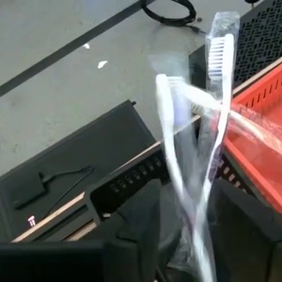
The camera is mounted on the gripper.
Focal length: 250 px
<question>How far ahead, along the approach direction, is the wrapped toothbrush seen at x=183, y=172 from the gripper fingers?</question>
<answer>0.067 m</answer>
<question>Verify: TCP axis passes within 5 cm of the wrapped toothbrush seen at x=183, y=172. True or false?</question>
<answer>true</answer>
